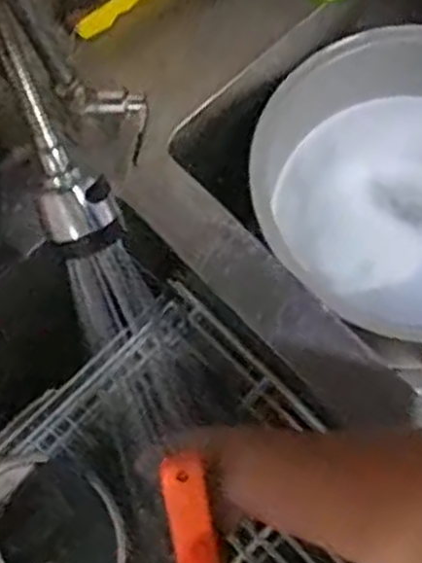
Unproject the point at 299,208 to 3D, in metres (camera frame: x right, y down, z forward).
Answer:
(0.101, -0.082, 0.855)

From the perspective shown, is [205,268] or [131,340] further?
[131,340]

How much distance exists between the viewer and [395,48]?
83.4 cm

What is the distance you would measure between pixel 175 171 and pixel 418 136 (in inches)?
13.29

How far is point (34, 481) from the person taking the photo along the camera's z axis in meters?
0.729

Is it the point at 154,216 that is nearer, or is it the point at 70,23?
the point at 154,216

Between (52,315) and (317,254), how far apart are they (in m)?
0.295

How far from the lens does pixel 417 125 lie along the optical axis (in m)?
0.877

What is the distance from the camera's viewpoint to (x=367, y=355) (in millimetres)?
635

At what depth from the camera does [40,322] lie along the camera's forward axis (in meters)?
0.840

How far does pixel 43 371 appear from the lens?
0.853 metres

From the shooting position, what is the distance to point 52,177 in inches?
19.02

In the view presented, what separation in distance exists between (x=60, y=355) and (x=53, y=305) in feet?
0.182

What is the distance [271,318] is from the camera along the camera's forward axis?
65.7 cm

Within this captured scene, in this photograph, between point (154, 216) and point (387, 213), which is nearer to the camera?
point (154, 216)

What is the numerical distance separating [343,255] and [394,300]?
0.076 m

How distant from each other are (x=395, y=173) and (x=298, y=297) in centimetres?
28.4

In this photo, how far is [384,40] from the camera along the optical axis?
0.830 meters

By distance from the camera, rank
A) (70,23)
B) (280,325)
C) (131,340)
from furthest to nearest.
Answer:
(131,340)
(70,23)
(280,325)

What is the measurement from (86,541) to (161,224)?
11.67 inches

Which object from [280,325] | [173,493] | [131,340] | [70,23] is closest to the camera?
[173,493]

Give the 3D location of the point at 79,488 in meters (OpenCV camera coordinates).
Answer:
(-0.121, 0.193, 0.728)

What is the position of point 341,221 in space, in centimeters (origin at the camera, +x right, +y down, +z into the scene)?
(14.9, -6.9, 85.8)
